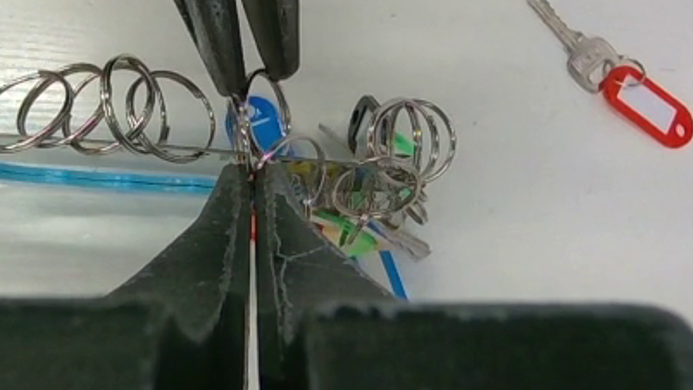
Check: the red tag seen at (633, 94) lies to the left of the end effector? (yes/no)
no
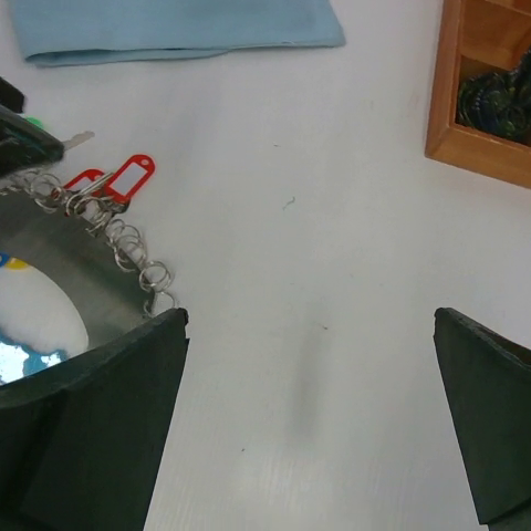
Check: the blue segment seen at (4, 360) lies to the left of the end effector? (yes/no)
yes
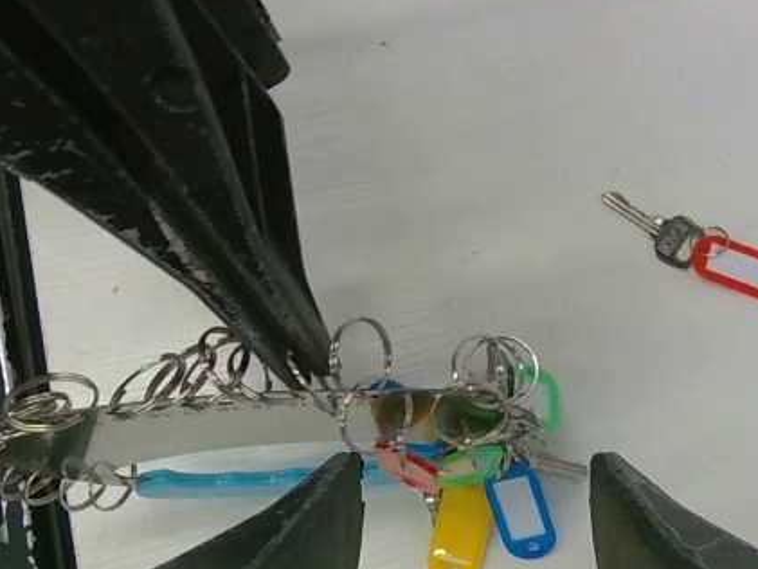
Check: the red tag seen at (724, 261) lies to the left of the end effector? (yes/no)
no
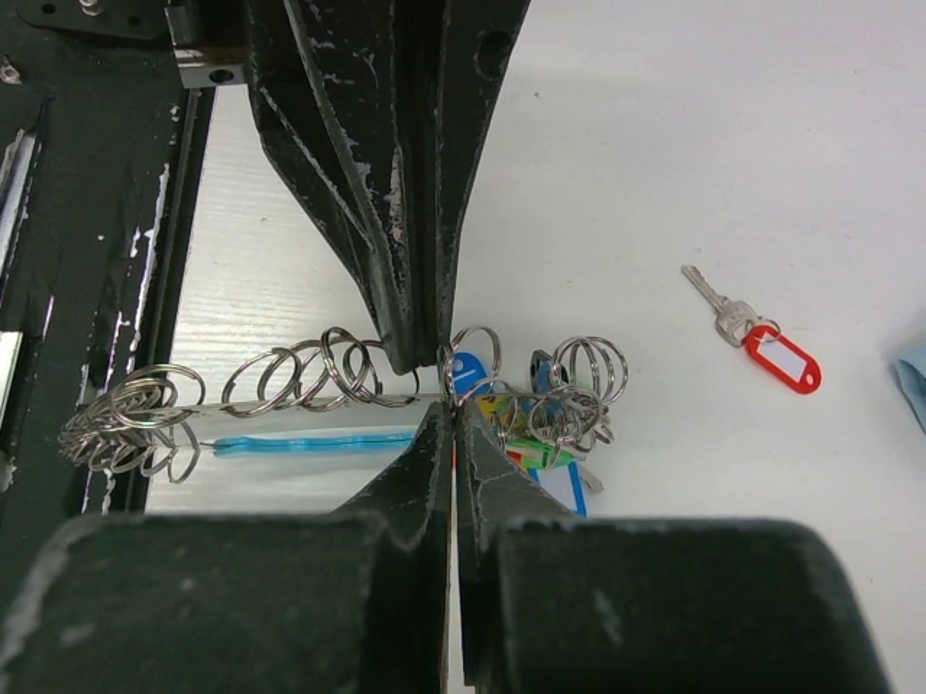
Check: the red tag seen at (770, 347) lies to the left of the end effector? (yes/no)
no
